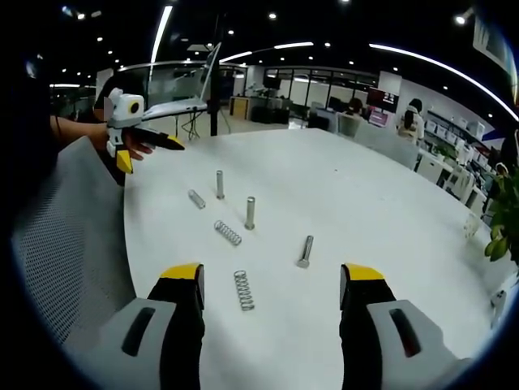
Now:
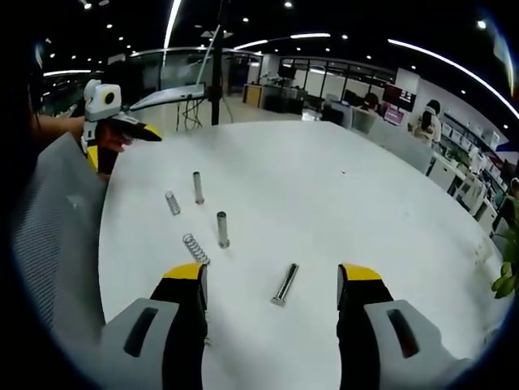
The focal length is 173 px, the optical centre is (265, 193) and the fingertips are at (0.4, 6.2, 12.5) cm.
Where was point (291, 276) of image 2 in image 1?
[309, 244]
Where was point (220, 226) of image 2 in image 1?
[248, 210]
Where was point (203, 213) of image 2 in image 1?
[225, 206]
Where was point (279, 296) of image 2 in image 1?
[303, 258]
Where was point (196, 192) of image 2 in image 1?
[218, 188]
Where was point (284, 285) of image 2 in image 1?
[305, 250]
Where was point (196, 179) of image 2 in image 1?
[219, 177]
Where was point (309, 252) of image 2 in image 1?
[317, 229]
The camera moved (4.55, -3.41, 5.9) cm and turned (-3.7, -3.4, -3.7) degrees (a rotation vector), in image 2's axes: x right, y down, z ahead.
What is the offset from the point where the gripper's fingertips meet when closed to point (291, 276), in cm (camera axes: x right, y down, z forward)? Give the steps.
Same point in image 1: (309, 244)
Lens distortion: too large to triangulate
Depth by eye ≈ 19.2 cm
Right of the camera ≈ 3.2 cm
Down from the camera ≈ 10.2 cm
From the fingertips = (right, down, depth) − fingertips = (3.2, 10.2, 19.2) − (0.4, 6.2, 12.5) = (2.8, 4.0, 6.7) cm
Between the fingers? no
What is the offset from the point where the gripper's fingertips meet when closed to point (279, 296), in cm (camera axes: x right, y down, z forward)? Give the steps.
Same point in image 1: (303, 258)
Lens distortion: too large to triangulate
Depth by eye ≈ 16.9 cm
Right of the camera ≈ 1.5 cm
Down from the camera ≈ 11.6 cm
From the fingertips = (right, down, depth) − fingertips = (1.5, 11.6, 16.9) − (0.4, 6.2, 12.5) = (1.1, 5.4, 4.4) cm
Between the fingers? no
